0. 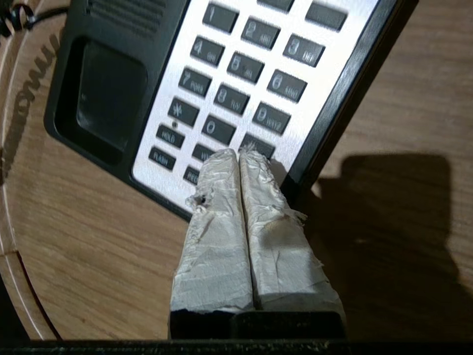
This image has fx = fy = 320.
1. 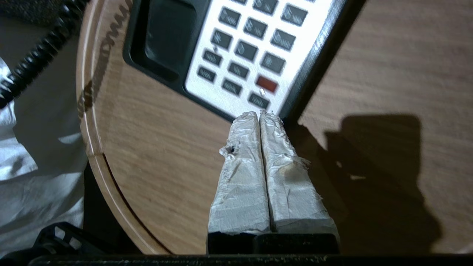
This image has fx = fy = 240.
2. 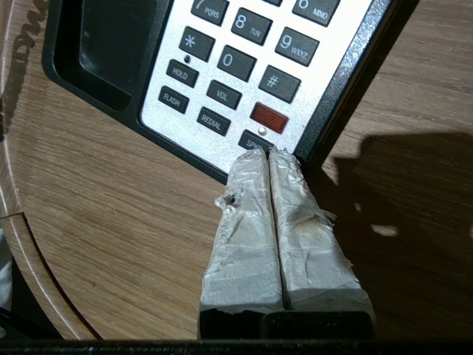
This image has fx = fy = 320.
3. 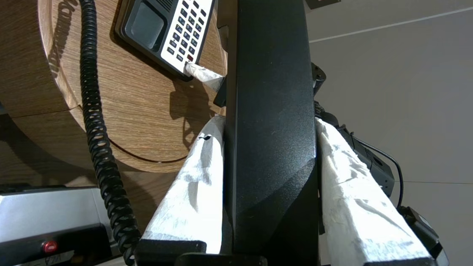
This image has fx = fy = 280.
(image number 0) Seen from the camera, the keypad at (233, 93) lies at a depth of 14 cm.
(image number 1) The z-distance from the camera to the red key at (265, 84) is 15 cm.
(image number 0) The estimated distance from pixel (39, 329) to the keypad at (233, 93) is 22 cm.
